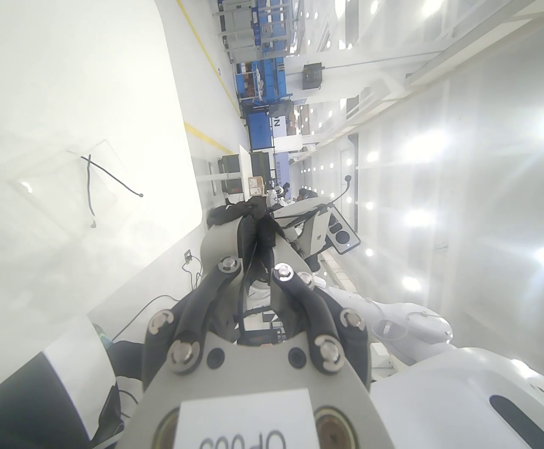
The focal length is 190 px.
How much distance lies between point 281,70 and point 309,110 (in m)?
1.993

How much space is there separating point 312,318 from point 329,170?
22.797ft

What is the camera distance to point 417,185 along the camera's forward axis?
4.052 metres

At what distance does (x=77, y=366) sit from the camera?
49.8 centimetres

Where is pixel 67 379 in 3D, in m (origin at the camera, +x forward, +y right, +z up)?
(0.471, -0.482, -0.387)

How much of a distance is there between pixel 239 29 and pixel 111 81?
17.997 feet

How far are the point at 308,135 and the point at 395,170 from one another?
2893 millimetres

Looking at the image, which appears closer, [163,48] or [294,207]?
[294,207]

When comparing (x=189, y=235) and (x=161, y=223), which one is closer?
(x=161, y=223)

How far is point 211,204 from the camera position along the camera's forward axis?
2616 millimetres

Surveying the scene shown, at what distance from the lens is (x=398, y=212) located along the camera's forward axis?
4447mm

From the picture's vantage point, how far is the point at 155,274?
136.6cm

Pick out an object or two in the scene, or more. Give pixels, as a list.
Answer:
- zip tie [250, 263]

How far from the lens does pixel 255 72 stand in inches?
190.87

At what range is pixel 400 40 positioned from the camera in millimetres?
3790

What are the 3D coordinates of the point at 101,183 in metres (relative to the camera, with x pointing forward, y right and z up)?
(0.277, -0.234, 0.057)

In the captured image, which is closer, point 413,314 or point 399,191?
point 413,314

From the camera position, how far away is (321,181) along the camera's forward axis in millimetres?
6452
